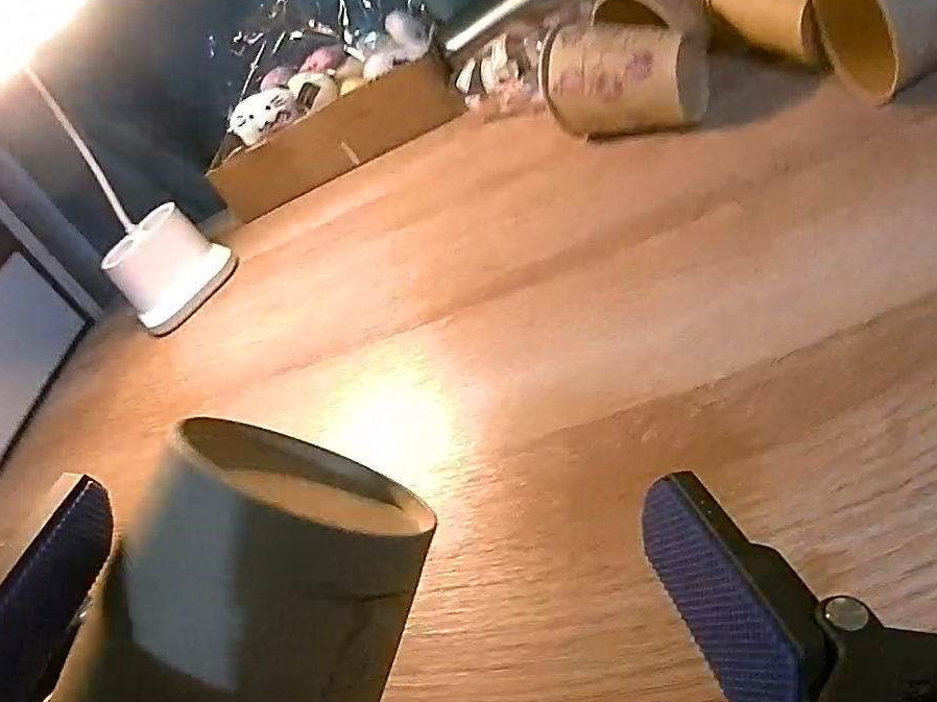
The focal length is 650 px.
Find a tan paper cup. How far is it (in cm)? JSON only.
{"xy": [226, 667], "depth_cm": 8.7}
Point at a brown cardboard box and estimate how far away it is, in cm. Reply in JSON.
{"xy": [406, 102], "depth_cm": 54.3}
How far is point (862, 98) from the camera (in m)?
0.25
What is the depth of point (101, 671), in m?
0.09
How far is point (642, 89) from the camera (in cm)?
31.6
